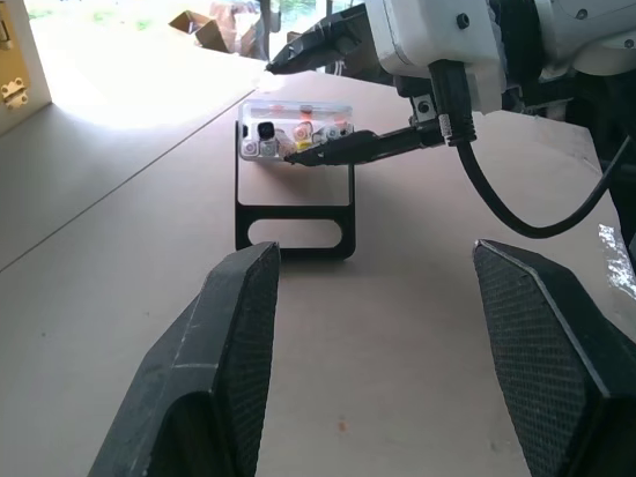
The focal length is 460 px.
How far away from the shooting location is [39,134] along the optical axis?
0.401 m

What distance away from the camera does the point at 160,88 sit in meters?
0.488

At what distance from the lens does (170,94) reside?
18.92 inches

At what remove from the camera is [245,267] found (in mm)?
80

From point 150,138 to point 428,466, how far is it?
0.346 metres

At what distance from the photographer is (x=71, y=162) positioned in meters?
0.372

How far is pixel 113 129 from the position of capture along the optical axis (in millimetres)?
416

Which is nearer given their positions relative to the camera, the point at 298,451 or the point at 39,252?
the point at 298,451

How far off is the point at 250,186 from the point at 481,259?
0.643ft

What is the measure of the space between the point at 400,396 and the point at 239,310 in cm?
17.8

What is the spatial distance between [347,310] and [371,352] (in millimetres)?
33

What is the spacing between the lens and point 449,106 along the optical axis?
18.0 centimetres

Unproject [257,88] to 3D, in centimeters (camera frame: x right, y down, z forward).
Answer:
(-6.6, -16.6, 50.6)

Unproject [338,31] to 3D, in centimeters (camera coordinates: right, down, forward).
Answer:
(1.1, -11.6, 25.3)

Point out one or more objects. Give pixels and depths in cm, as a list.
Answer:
- pen holder (296, 144): 27.1 cm

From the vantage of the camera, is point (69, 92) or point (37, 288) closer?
point (37, 288)

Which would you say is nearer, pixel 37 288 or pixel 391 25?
pixel 391 25

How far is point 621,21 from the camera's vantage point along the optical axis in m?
0.187
